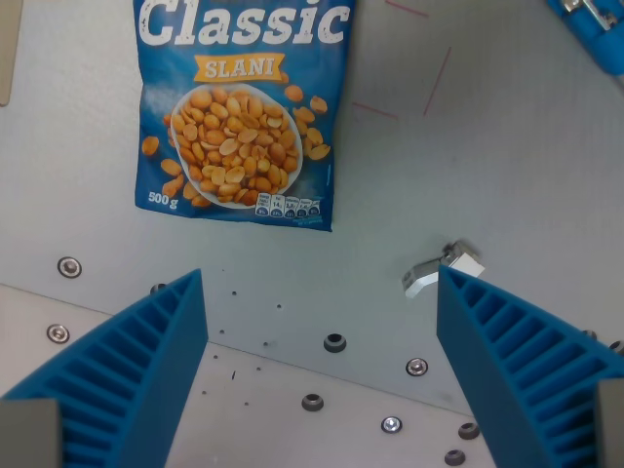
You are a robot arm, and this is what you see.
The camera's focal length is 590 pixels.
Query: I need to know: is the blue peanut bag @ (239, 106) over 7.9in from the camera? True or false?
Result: True.
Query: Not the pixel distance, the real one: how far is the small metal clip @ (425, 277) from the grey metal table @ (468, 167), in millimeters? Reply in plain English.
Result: A straight line from the small metal clip @ (425, 277) to the grey metal table @ (468, 167) would be 75mm long.
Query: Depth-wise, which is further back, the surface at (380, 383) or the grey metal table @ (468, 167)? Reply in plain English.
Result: Between the surface at (380, 383) and the grey metal table @ (468, 167), the object deeper in the scene is the surface at (380, 383).
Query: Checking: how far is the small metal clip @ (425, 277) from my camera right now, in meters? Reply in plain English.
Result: The range from the camera to the small metal clip @ (425, 277) is 0.384m.
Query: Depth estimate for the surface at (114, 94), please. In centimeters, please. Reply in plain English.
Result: Relative to the camera, the surface at (114, 94) sits at a depth of 34.8cm.
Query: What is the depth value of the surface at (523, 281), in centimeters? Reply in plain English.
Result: The surface at (523, 281) sits 40.1cm from the camera.
